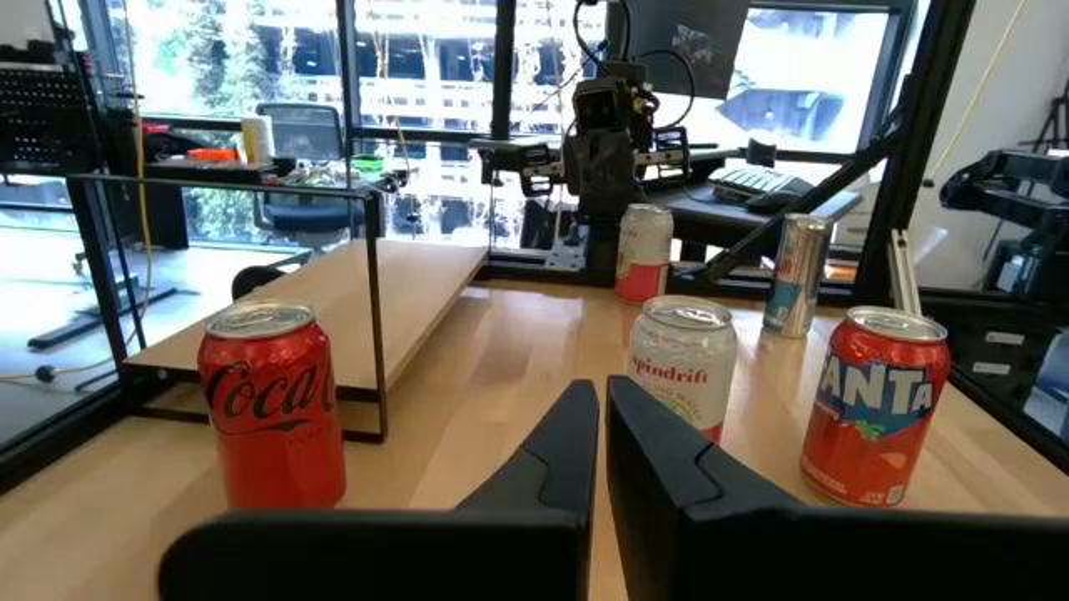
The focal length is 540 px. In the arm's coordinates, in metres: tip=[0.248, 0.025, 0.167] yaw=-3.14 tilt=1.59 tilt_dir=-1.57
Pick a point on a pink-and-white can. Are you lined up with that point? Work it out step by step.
Pink-and-white can: pixel (685, 344)
Where the gripper would land if it went straight down: below the image
Gap right in the image: about 0.078 m
Gap up in the image: about 0.191 m
Image right, in the arm's axes = (cos(yaw), sin(yaw)) = (cos(-3.14), sin(-3.14)) = (-1.000, -0.002)
Image up, in the arm's axes = (-sin(yaw), cos(yaw)) = (0.002, -1.000)
Move = gap right * image right + gap up * image up = 0.078 * (-1.000, -0.002) + 0.191 * (0.002, -1.000) = (-0.078, -0.191) m
Goal = tip + move = (0.248, 0.025) + (-0.078, -0.191) = (0.170, -0.166) m
Distance to move = sqrt((-0.078)^2 + (-0.191)^2) = 0.206 m
Lined up (within 0.02 m)? 0.206 >= 0.02, so no
